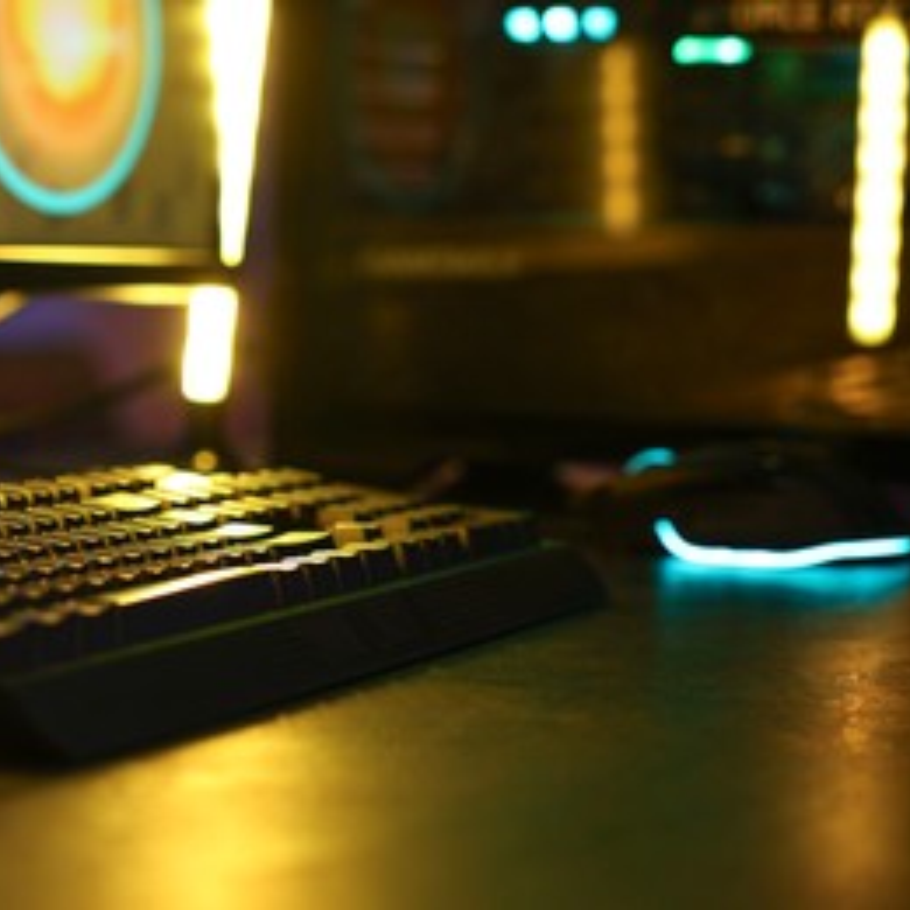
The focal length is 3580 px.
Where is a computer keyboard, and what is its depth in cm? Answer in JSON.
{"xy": [19, 603], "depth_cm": 112.8}
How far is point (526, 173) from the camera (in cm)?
177.5
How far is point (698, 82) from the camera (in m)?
1.699
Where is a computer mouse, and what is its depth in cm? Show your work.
Position in the image: (757, 505)
Edges: (593, 498), (908, 523)
Size in pixels = sqrt((908 - 593)^2 + (523 - 498)^2) = 316 px
Physical size: about 13.4 cm
Distance from the camera = focal length * physical size / size in pixels = 3580 * 13.4 / 316 = 151.8 cm
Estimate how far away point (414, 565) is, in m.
1.297
